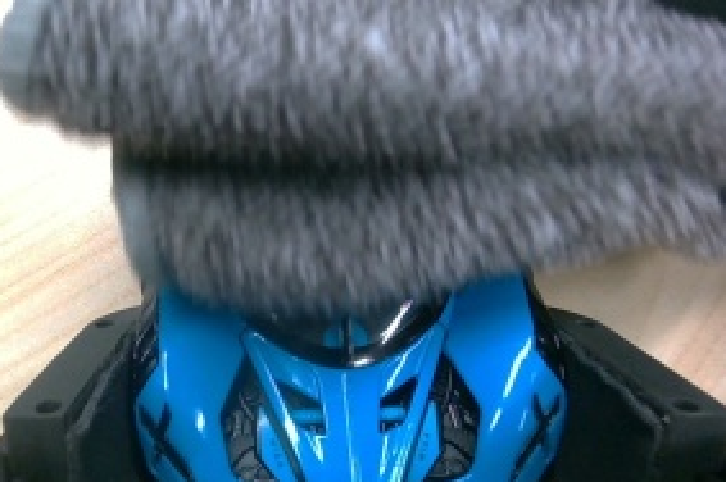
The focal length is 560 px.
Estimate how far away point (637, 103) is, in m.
0.076
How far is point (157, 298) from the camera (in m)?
0.082
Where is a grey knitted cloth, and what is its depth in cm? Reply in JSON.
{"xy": [380, 149], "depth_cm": 6.6}
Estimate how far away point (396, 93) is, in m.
0.070
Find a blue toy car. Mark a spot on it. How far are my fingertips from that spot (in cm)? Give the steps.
Where the fingertips would meet: at (332, 345), depth ≈ 11.4 cm
Blue toy car: at (350, 437), depth ≈ 7.3 cm
Forward = object depth − fingertip depth = 7.3 − 11.4 = -4.1 cm
Right of the fingertips ≈ -0.1 cm
Down from the fingertips ≈ 0.9 cm
Straight-line distance = √(forward² + right² + down²) = √((-4.1)² + (-0.1)² + 0.9²) = 4.2 cm
